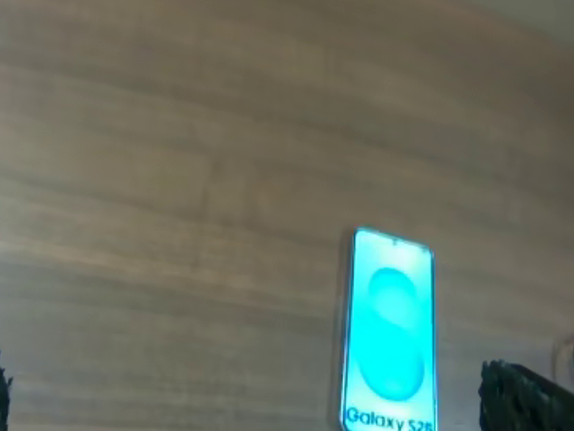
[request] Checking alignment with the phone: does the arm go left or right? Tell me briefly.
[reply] Right, that's it.
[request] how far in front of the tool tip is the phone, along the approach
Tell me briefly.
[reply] Around 18.7 centimetres forward.
